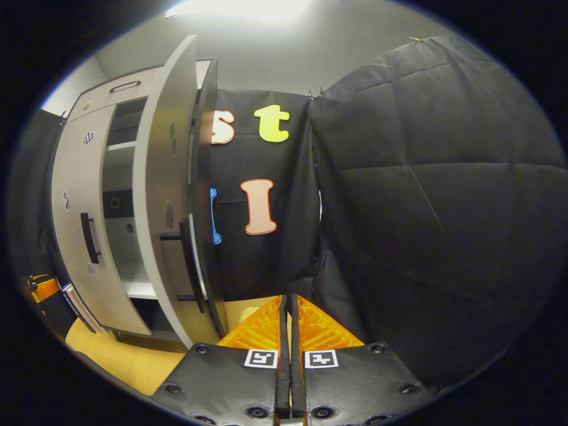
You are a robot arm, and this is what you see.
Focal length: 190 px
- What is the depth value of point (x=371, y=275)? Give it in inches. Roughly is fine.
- It's 25 in away.
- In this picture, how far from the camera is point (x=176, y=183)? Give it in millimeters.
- It's about 277 mm away.
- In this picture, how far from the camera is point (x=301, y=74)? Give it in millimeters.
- Point (x=301, y=74) sits about 997 mm away.
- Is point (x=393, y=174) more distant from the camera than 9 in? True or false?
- True
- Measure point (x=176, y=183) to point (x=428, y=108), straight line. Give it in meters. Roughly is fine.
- Close to 0.66 m.
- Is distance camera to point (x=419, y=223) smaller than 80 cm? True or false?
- True
